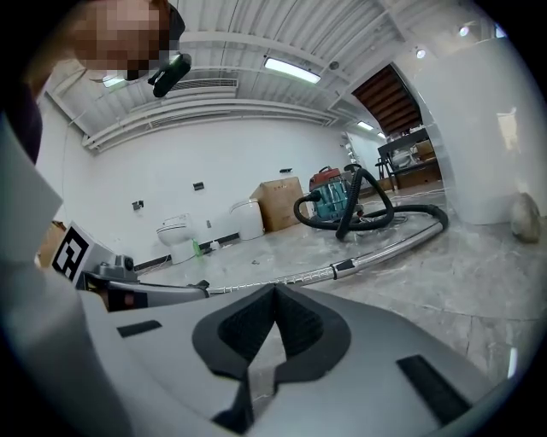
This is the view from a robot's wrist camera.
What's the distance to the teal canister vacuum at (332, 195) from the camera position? Roughly 0.91 m
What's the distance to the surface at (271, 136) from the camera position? Roughly 2.68 m
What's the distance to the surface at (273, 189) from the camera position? Roughly 1.62 m
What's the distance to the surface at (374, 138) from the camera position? Roughly 4.77 m
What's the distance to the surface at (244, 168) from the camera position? Roughly 2.37 m
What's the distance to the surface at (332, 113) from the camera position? Roughly 3.06 m
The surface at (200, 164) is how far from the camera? Roughly 2.04 m
